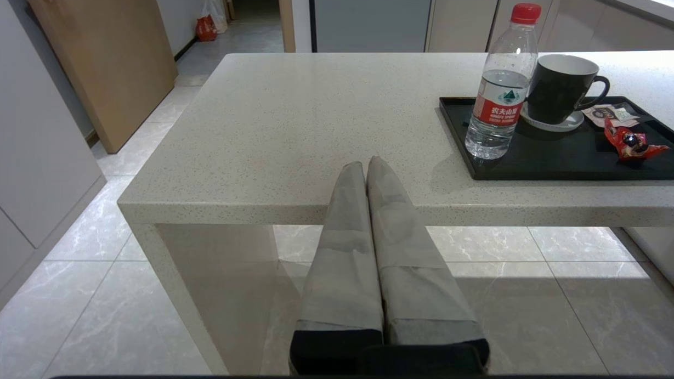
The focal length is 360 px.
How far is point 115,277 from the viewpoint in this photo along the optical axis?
1.433 meters

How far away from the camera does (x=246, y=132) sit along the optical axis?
62.5cm

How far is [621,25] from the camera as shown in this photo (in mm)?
1582

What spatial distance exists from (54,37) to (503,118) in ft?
6.845

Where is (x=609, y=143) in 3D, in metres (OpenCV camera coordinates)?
(0.448, -0.076, 0.592)

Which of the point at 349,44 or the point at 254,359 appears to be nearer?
the point at 254,359

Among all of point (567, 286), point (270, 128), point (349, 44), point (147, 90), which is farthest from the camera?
point (147, 90)

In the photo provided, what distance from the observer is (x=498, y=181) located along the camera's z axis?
0.520 meters

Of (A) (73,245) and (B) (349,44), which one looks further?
(B) (349,44)

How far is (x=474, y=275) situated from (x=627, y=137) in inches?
38.24

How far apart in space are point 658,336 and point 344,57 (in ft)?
4.651

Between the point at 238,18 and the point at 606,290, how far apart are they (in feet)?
16.212

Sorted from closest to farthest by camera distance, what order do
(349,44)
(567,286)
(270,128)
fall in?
(270,128), (567,286), (349,44)

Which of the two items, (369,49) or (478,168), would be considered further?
(369,49)

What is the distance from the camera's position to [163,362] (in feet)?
3.884

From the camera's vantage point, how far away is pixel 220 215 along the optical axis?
48.6 cm

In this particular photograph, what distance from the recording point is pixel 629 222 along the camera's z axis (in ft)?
1.612

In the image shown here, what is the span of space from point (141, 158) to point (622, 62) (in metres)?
2.222

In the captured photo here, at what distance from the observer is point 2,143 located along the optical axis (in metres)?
1.316

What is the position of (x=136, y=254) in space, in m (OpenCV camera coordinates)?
(-0.856, 0.277, 1.512)

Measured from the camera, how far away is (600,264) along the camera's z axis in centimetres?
146.5

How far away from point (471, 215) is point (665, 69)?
748mm

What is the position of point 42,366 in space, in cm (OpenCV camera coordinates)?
(-99.0, 59.4, 118.0)
